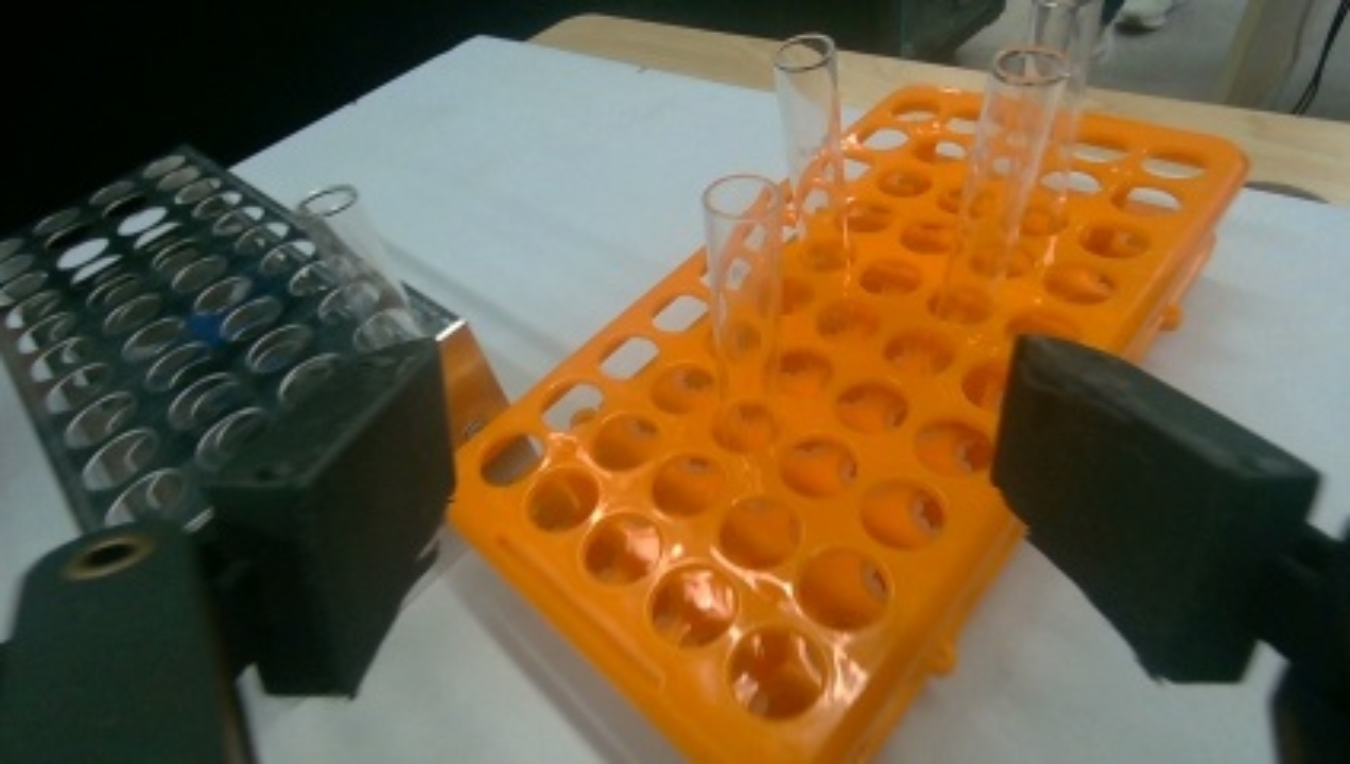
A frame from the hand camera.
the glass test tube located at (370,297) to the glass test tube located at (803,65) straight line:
127 millimeters.
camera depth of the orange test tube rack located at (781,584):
147 millimeters.
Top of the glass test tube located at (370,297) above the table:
111 millimeters.
